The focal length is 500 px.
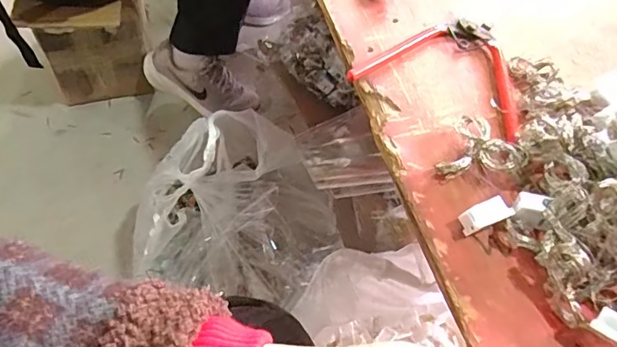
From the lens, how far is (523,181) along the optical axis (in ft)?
1.12

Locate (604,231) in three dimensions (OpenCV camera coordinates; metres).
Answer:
(0.162, 0.032, 0.287)

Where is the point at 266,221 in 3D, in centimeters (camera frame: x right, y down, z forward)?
(-6.7, 7.6, 79.2)

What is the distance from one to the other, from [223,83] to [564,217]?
80.9 cm

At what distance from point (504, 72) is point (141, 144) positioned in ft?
2.60

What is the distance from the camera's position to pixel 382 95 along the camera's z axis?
0.38 meters

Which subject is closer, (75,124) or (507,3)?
(507,3)

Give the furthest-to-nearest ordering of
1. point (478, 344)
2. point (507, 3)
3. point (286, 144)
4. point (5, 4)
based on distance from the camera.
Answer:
point (5, 4)
point (286, 144)
point (507, 3)
point (478, 344)

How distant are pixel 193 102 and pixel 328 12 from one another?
2.112 ft

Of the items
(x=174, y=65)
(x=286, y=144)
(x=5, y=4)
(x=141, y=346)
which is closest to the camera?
(x=141, y=346)

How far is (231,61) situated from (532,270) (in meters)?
0.96

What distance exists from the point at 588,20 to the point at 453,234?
278mm

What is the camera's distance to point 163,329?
229mm

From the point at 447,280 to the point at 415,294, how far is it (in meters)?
0.27

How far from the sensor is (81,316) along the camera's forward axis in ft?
0.78

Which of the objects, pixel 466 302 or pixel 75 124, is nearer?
pixel 466 302

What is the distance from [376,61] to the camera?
40.3 cm

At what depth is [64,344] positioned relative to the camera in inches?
8.96

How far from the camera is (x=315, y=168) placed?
0.66 m

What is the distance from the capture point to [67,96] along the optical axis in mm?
1071

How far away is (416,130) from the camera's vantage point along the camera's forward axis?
0.37 meters

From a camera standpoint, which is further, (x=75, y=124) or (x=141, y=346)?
(x=75, y=124)

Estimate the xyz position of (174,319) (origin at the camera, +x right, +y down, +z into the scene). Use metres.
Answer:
(-0.063, 0.069, 0.233)
